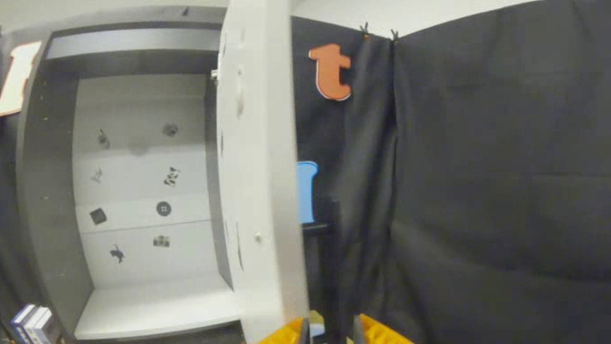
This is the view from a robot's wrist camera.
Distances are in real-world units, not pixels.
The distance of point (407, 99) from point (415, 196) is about 19.0 in.
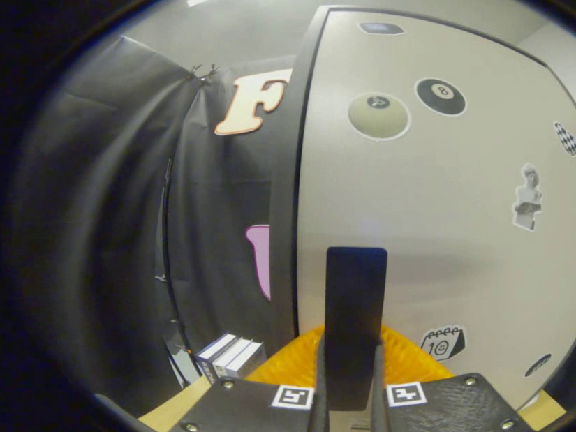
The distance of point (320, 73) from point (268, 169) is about 19.8 in.
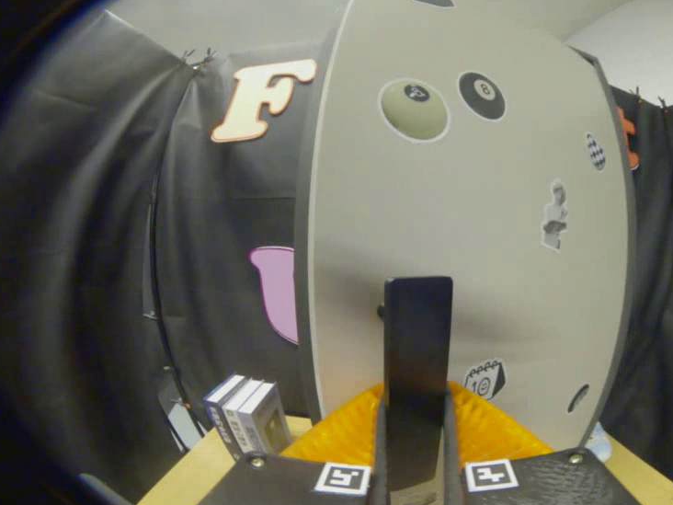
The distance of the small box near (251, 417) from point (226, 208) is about 21.9 in.
